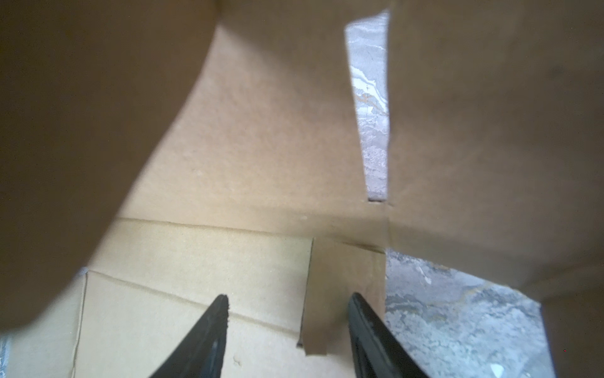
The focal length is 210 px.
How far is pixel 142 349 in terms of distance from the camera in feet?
0.561

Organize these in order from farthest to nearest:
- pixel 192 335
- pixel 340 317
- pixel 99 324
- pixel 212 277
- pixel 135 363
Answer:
1. pixel 99 324
2. pixel 135 363
3. pixel 212 277
4. pixel 340 317
5. pixel 192 335

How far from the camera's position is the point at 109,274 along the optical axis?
20.6 centimetres

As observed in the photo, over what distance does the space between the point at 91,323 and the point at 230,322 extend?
0.180 m

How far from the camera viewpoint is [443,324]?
12.2 cm

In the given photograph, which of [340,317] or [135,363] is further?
[135,363]

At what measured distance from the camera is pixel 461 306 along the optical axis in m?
0.121

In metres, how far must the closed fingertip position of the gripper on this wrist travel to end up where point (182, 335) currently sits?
0.110

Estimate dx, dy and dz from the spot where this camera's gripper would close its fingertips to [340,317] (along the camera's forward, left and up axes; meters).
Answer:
(0.006, -0.026, -0.009)

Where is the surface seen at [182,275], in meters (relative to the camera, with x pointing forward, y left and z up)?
(0.165, 0.081, -0.066)

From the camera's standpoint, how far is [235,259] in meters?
0.149

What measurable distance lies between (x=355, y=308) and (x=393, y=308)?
0.231 ft

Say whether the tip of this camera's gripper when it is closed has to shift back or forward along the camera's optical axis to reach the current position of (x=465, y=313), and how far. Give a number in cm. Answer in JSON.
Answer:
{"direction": "forward", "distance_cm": 2.6}

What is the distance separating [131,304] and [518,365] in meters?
0.265

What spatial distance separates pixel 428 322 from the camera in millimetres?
125

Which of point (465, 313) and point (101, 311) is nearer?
point (465, 313)

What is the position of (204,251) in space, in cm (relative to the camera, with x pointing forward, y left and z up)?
(16.1, 6.3, -4.8)

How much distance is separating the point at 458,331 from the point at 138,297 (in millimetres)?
233

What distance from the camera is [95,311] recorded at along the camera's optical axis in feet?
0.687

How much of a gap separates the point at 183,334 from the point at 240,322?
0.174 ft

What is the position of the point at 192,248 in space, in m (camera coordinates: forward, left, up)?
(0.167, 0.075, -0.047)

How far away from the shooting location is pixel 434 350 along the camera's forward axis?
121 millimetres

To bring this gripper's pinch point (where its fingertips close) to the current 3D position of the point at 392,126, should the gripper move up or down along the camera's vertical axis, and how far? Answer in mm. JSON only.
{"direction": "up", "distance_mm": 64}

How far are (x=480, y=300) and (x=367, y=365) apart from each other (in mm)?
90

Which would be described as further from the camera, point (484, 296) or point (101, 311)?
point (101, 311)

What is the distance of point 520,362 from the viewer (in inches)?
4.23

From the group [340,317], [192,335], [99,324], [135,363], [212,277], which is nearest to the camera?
[192,335]
